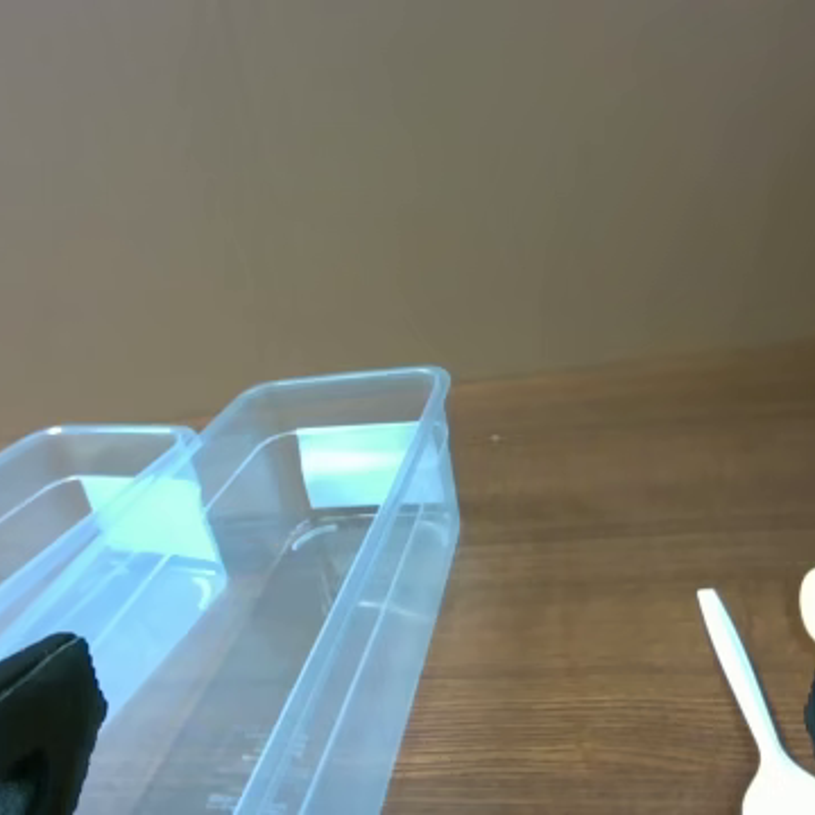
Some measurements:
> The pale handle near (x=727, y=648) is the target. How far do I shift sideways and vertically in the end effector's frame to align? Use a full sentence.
It's 12.1 cm right and 16.2 cm down in the gripper's frame.
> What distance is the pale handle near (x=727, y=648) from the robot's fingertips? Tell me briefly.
27.1 cm, roughly.
